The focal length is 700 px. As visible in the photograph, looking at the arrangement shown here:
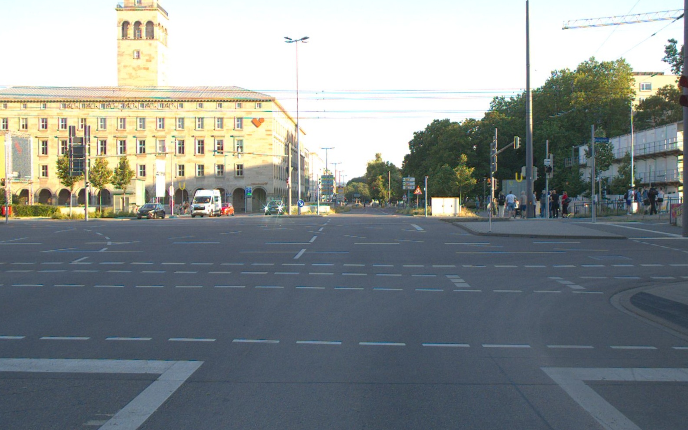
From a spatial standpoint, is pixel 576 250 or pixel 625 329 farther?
pixel 576 250

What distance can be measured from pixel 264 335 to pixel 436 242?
15601 millimetres

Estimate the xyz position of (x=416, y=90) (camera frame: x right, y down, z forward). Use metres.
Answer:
(3.71, -6.06, 35.83)

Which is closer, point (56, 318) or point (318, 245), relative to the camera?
point (56, 318)

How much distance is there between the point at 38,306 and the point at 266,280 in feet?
13.5

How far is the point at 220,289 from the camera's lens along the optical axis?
12.1 m

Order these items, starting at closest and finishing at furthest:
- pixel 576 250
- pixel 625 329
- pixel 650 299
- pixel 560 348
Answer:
pixel 560 348
pixel 625 329
pixel 650 299
pixel 576 250

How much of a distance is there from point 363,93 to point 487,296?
83.9 ft

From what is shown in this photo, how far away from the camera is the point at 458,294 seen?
11732 millimetres

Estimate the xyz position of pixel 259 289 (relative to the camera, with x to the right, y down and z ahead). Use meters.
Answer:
(-1.43, 1.21, 12.04)

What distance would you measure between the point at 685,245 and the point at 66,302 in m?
17.1

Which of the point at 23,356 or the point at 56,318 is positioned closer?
the point at 23,356

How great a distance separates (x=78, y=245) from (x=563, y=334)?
60.7 ft

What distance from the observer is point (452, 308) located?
10.3m

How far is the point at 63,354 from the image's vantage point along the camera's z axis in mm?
7064

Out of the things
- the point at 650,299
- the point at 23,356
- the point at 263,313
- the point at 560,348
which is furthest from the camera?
the point at 650,299

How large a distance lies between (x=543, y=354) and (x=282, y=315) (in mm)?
3568

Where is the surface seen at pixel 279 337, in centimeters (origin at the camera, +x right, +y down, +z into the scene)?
(-73, 131, 796)

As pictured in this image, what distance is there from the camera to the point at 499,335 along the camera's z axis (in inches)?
327

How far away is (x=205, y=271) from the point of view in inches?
587

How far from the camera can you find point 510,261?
1713 centimetres

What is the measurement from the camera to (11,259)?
1812 cm

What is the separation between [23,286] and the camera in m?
12.4
